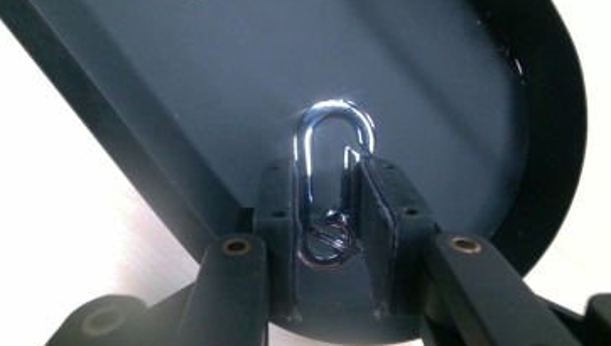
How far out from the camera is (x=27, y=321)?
0.506 ft

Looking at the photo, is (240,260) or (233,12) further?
(233,12)

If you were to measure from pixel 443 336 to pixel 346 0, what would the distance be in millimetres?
135

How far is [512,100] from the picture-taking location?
162 millimetres

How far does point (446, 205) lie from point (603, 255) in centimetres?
8.1

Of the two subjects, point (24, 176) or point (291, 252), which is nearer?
point (291, 252)

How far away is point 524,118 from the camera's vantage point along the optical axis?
6.42 inches

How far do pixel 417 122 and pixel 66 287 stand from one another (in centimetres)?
16.7

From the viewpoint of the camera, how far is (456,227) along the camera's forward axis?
0.543 ft

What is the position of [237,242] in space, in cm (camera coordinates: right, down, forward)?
(-1.4, 1.4, 7.3)

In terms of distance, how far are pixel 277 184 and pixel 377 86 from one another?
0.087 m

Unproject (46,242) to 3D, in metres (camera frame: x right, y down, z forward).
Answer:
(-0.110, 0.029, 0.152)

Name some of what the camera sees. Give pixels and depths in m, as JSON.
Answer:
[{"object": "small shiny metal clip", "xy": [333, 145], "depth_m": 0.158}, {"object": "black oval tray", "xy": [191, 58], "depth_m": 0.152}]

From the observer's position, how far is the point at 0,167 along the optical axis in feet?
0.486

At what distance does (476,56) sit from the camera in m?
0.160

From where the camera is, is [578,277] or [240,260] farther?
[578,277]

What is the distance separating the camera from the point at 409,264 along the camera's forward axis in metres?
0.077

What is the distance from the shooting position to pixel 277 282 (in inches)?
3.02
